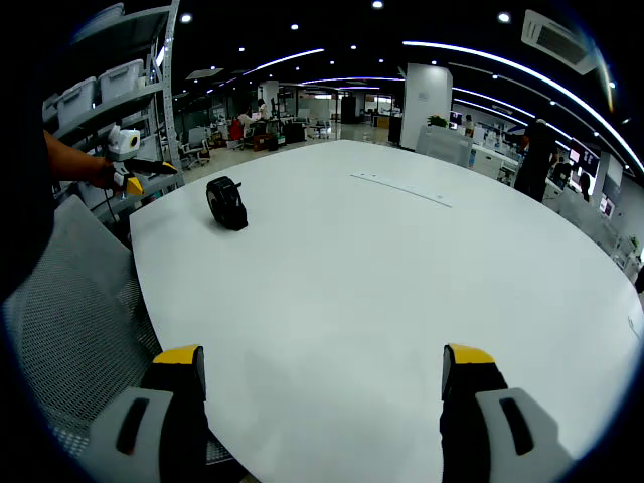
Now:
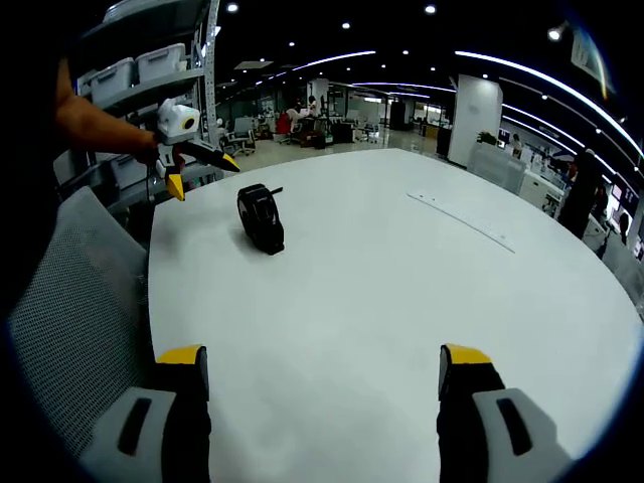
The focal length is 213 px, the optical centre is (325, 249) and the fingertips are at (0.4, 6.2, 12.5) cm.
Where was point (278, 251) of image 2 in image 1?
[243, 228]
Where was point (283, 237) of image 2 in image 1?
[246, 216]
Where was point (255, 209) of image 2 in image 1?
[222, 196]
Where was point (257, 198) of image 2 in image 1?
[223, 186]
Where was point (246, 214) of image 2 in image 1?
[215, 201]
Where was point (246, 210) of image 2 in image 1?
[214, 198]
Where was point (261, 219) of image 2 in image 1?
[227, 203]
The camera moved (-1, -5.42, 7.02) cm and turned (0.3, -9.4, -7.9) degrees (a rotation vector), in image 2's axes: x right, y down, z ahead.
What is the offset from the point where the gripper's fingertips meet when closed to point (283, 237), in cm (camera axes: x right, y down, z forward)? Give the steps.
Match in image 1: (246, 216)
Lens distortion: too large to triangulate
Depth ≈ 30.9 cm
Right of the camera ≈ -6.3 cm
Down from the camera ≈ -1.6 cm
From the fingertips = (right, down, depth) − fingertips = (-6.3, -1.6, 30.9) − (0.4, 6.2, 12.5) = (-6.7, -7.8, 18.4) cm
Between the fingers? no
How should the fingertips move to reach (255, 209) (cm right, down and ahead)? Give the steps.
Match in image 1: (222, 196)
Lens distortion: too large to triangulate
Depth ≈ 27.6 cm
Right of the camera ≈ -9.7 cm
Down from the camera ≈ -5.4 cm
From the fingertips = (right, down, depth) − fingertips = (-9.7, -5.4, 27.6) − (0.4, 6.2, 12.5) = (-10.1, -11.6, 15.1) cm
Between the fingers? no
